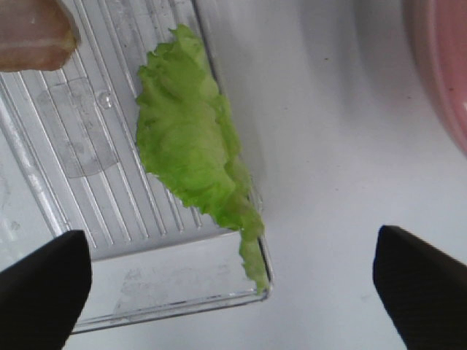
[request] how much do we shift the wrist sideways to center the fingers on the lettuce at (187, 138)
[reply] 2.2 centimetres to the left
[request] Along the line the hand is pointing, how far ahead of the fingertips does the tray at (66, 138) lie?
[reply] approx. 9.4 centimetres
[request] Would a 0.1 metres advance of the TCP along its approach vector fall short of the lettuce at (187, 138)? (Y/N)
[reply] N
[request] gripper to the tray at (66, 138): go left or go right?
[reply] left
